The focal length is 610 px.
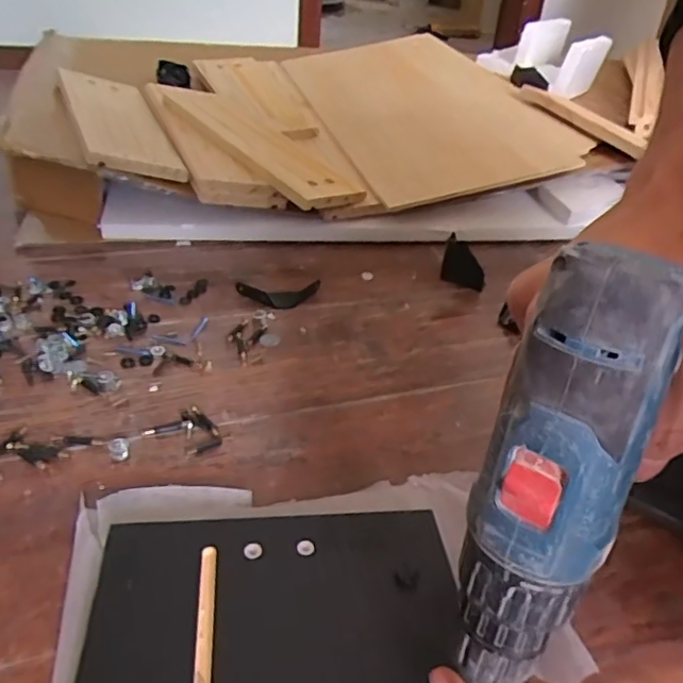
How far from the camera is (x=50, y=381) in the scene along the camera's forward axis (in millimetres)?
527

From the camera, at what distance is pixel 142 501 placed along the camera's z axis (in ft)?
1.381

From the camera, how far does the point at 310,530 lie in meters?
0.391

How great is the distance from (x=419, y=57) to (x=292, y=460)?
2.944 feet

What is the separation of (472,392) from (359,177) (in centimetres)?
35.8

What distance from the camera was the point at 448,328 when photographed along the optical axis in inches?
26.08

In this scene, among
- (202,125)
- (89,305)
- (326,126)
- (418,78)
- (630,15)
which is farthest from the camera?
(630,15)

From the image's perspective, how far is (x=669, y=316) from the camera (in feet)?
0.584

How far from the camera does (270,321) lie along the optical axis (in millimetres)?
632

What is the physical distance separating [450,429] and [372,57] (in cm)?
81.5

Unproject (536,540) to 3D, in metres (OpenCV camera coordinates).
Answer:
(0.066, 0.067, 0.206)

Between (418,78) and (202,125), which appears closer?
(202,125)

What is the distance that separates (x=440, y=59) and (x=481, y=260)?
514 mm

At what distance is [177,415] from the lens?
1.662ft

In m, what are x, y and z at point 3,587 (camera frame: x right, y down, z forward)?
(-0.207, 0.151, 0.374)

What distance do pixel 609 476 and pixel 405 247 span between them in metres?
0.641

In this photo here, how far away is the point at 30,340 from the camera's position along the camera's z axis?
56.6 cm

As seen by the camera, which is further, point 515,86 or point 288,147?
point 515,86

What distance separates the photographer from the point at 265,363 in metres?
0.583

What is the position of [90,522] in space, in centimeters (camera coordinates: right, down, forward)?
(-16.3, 11.8, 39.7)

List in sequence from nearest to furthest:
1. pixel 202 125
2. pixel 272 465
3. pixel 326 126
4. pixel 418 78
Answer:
pixel 272 465
pixel 202 125
pixel 326 126
pixel 418 78

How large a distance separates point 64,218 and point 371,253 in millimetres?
385
